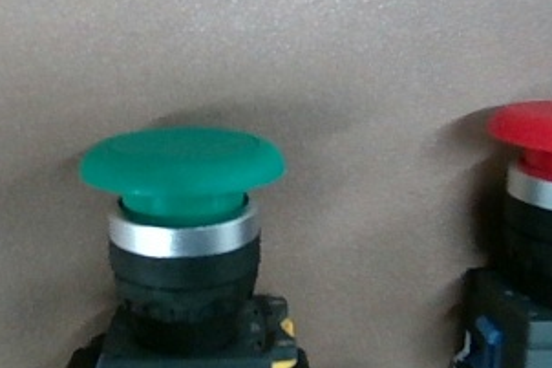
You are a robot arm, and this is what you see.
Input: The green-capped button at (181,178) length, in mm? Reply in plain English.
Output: 35 mm.
